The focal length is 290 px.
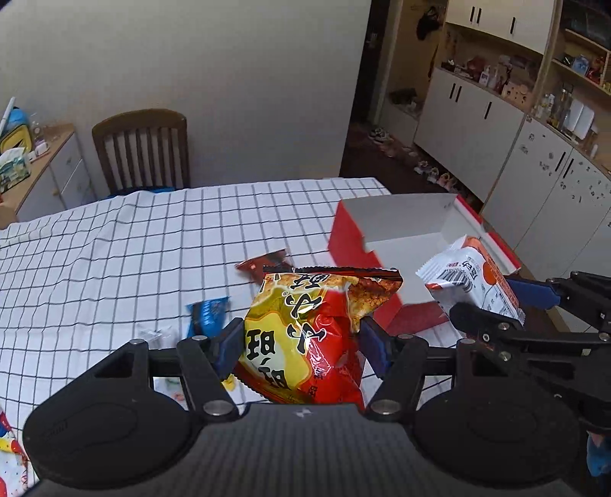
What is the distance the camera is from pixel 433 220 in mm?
550

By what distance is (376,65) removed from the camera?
2.514 meters

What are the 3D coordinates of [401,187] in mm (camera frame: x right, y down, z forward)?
(797, -539, 2160)

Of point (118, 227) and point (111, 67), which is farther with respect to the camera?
point (111, 67)

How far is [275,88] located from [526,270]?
1905 millimetres

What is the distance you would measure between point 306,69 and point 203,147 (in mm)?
567

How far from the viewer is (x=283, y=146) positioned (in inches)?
50.99

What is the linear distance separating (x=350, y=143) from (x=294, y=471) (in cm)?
286.0

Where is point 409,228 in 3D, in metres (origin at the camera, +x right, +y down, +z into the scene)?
(0.214, -0.053, 0.547)

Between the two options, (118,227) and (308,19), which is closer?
(118,227)

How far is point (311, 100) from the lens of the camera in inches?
45.64

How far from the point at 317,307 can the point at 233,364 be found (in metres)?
0.045

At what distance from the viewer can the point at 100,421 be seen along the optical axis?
0.146ft

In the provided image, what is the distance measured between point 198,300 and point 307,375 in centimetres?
34.1

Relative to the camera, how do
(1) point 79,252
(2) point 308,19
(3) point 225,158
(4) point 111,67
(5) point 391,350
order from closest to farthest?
(5) point 391,350
(1) point 79,252
(4) point 111,67
(2) point 308,19
(3) point 225,158

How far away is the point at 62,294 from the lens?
368 millimetres

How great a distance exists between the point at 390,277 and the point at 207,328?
27.2cm

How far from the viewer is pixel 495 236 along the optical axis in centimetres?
43.6

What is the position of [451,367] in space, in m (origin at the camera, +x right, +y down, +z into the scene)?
(0.052, 0.039, 0.085)

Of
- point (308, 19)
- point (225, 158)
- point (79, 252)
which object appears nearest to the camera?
point (79, 252)

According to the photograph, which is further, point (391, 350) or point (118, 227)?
point (118, 227)

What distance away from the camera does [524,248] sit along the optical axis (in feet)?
4.997

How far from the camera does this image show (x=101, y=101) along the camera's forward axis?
2.675ft
